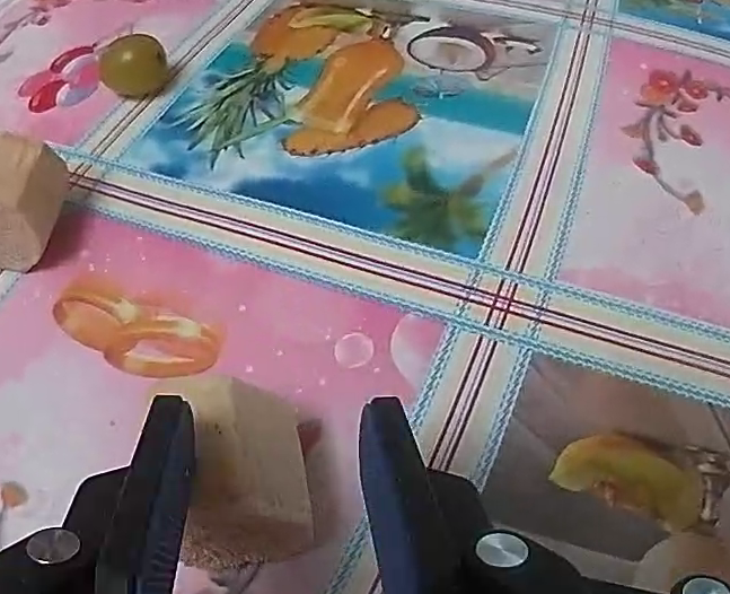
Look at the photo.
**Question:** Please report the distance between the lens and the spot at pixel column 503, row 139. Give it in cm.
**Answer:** about 21.5 centimetres

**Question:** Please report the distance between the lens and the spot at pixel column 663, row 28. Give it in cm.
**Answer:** about 25.0 centimetres

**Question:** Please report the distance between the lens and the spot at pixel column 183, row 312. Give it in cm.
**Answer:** about 18.2 centimetres

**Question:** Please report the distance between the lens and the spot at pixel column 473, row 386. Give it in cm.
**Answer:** about 16.4 centimetres

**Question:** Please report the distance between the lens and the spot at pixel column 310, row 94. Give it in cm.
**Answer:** about 23.5 centimetres

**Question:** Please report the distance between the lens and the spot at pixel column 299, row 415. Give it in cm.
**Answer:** about 16.2 centimetres

